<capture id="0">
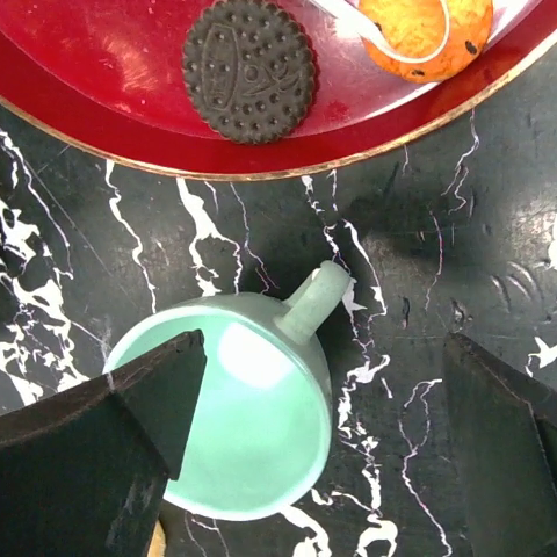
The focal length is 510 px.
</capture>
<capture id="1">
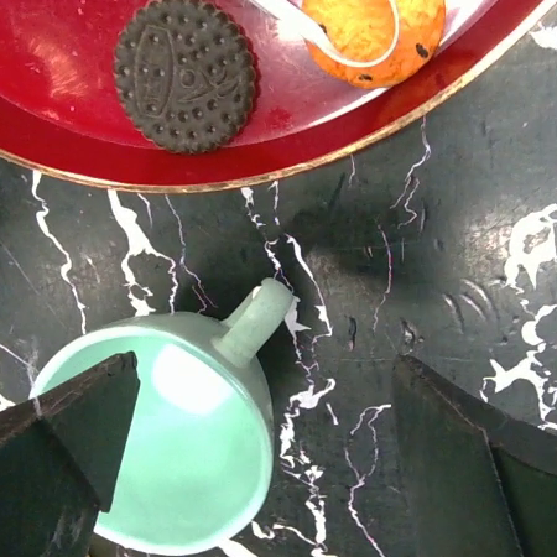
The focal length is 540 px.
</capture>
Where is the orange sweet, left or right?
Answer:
right
